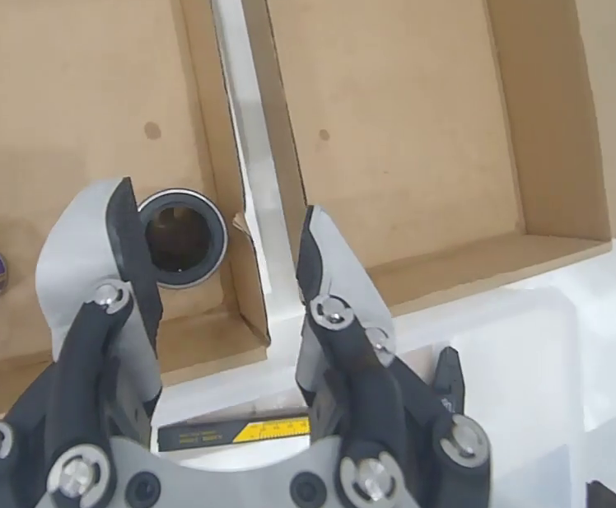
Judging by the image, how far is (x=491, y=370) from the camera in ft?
1.199

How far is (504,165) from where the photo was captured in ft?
1.128

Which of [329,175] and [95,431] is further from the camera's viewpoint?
[329,175]

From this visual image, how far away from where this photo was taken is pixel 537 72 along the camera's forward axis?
309 mm

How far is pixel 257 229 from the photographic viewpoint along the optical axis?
27.7 centimetres

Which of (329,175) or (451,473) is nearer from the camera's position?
(451,473)

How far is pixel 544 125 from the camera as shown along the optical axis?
319mm

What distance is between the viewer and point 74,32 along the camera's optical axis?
213 mm

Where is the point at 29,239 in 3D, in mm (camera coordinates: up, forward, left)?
(7, 220, 175)

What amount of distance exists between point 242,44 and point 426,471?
26.4 cm

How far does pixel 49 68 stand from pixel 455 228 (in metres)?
0.317

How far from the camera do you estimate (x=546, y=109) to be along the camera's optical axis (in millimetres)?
313

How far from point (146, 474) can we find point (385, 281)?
0.243 metres

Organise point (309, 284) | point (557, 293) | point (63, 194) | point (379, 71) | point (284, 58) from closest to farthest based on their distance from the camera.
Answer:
point (309, 284) → point (63, 194) → point (557, 293) → point (284, 58) → point (379, 71)

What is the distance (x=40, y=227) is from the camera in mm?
222

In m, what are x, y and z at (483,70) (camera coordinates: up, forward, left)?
(0.146, 0.327, -0.139)

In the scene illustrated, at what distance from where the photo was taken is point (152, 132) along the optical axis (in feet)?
0.789

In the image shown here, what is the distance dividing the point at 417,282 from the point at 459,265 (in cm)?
4.2

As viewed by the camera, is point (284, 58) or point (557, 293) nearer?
point (557, 293)

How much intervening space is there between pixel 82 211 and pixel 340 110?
22.6 centimetres

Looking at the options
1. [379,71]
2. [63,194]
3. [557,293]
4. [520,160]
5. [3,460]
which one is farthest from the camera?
[520,160]

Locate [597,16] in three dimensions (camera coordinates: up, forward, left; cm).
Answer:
(16.6, 28.8, -20.4)

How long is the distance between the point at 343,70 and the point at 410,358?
22.4 centimetres
